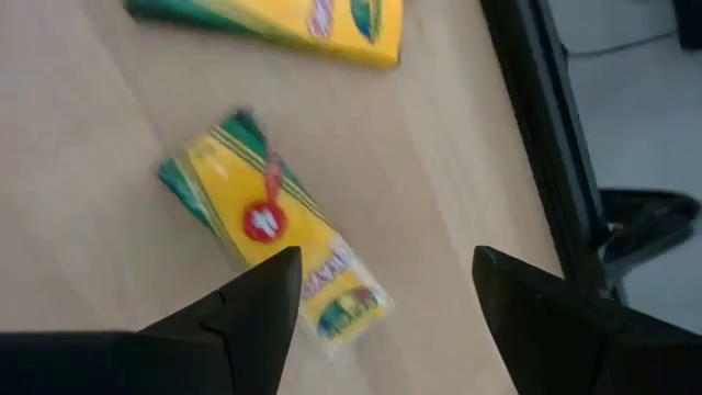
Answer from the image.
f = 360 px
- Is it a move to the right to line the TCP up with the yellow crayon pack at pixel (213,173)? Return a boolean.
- false
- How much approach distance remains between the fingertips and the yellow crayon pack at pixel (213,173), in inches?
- about 0.7 in
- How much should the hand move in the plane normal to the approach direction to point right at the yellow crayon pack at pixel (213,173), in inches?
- left: 2.2 in; up: 0.9 in
